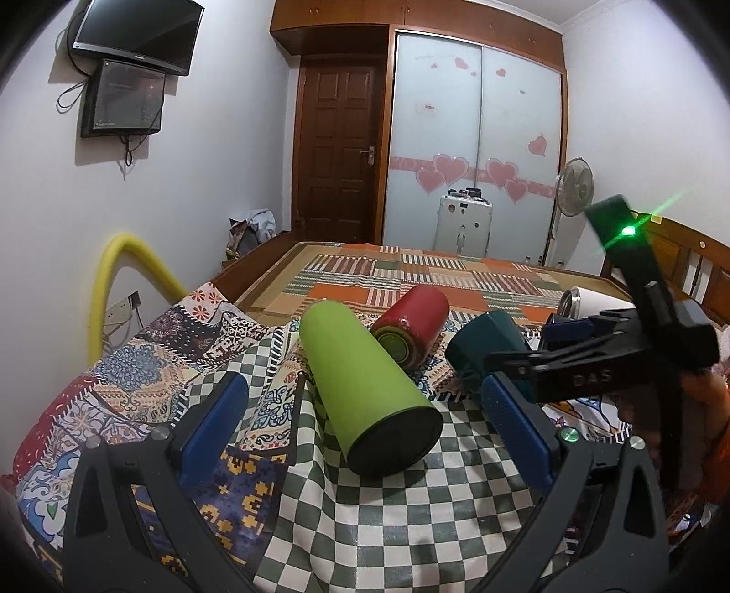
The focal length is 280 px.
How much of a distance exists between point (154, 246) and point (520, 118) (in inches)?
101.44

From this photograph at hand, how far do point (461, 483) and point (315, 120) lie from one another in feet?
9.58

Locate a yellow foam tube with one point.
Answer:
(125,243)

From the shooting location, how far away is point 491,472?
0.16m

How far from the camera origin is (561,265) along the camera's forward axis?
1.89 meters

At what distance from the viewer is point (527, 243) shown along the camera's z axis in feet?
6.79

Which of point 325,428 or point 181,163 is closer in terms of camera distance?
point 325,428

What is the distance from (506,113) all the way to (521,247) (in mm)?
1134

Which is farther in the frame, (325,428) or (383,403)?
(325,428)

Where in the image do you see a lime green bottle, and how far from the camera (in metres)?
(365,388), 0.159 metres

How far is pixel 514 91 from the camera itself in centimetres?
155.6

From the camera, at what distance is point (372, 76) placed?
210.5cm

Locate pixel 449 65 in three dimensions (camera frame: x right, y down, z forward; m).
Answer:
(0.645, -1.771, 1.553)

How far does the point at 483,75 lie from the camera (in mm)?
1546

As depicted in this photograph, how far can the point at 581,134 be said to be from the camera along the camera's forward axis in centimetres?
142.1

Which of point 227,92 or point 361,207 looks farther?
point 361,207

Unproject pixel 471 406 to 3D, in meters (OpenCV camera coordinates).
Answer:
(0.093, 0.099, 0.222)

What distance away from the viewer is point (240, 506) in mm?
119

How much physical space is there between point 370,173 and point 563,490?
2759 mm
